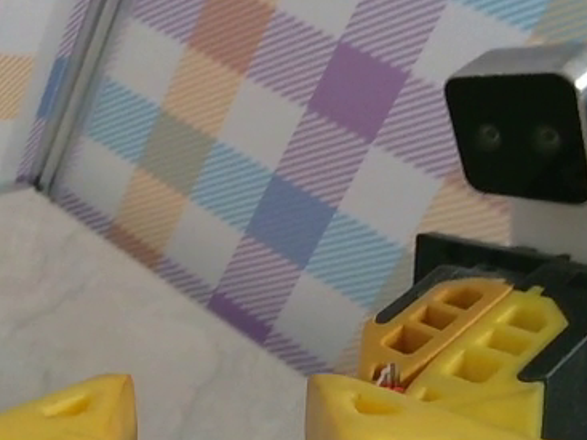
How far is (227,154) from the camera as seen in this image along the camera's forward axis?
79.0cm

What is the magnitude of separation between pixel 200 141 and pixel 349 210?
0.208m

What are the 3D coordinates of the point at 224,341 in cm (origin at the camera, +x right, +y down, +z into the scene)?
(-7.7, 13.4, 70.2)

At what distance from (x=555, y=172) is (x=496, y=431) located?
12.9 centimetres

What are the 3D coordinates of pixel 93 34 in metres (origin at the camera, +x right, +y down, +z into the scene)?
(-0.261, -0.242, 0.782)

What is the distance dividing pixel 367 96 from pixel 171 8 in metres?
0.274

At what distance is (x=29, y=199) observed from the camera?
76.7 cm

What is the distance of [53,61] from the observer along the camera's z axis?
0.770 m

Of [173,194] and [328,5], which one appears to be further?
[173,194]

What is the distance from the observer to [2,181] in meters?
0.800

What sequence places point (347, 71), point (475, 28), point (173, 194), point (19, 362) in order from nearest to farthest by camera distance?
point (19, 362), point (475, 28), point (347, 71), point (173, 194)

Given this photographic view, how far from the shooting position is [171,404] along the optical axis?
57.2 centimetres

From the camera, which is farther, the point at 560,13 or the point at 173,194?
the point at 173,194

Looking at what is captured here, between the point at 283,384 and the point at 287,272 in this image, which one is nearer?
the point at 283,384

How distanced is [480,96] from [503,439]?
0.134 meters

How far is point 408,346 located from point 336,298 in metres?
0.607

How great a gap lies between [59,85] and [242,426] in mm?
502

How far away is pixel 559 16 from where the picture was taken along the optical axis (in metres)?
0.652

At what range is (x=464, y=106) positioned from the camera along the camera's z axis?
196 mm

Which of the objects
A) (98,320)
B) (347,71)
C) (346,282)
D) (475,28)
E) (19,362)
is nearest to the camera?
(19,362)

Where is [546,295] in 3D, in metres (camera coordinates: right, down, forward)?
(0.067, 0.020, 0.178)

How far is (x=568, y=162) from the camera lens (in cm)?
18.5

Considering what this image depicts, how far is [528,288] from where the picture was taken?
7.21 inches
